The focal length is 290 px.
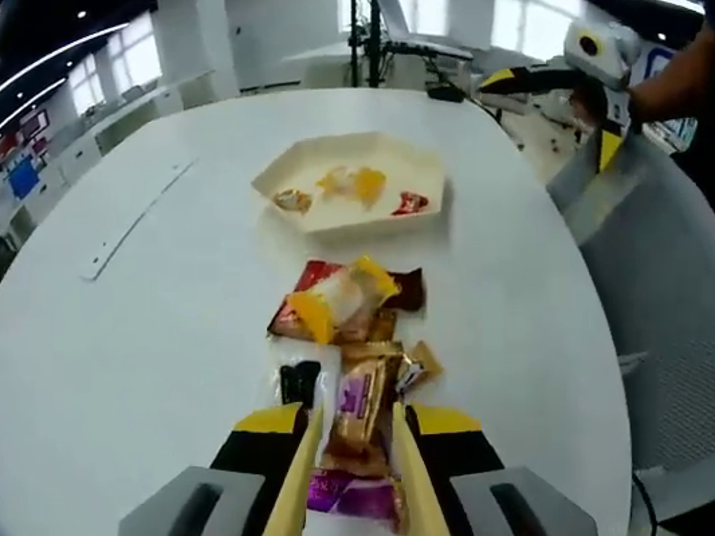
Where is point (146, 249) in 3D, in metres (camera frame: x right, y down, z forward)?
(-0.253, -0.026, 0.272)

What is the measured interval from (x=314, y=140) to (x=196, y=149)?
0.967ft

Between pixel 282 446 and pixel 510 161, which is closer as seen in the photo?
pixel 282 446

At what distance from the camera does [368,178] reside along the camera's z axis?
29.4 centimetres

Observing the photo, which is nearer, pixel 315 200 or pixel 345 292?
pixel 345 292

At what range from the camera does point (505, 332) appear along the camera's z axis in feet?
0.636

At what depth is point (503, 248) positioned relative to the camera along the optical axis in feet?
0.834

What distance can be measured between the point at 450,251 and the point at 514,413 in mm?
152

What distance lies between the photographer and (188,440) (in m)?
0.142

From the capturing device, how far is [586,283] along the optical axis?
22.2cm

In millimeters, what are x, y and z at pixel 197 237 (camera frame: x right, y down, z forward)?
(-177, -36, 279)

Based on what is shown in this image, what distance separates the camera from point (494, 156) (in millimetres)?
396

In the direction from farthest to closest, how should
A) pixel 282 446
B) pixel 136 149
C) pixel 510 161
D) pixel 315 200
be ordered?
pixel 136 149, pixel 510 161, pixel 315 200, pixel 282 446

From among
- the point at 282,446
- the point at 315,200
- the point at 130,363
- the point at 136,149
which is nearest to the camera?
the point at 282,446

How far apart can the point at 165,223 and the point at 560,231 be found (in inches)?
19.36

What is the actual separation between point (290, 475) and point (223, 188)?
368mm

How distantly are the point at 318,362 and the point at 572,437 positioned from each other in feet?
0.641

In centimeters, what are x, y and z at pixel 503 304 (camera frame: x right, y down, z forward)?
(12.1, 2.9, 21.1)

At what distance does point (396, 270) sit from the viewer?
0.238 meters

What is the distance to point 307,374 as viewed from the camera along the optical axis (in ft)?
0.556

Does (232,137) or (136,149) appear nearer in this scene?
(232,137)

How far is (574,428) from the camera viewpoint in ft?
0.443

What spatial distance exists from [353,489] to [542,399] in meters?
0.143
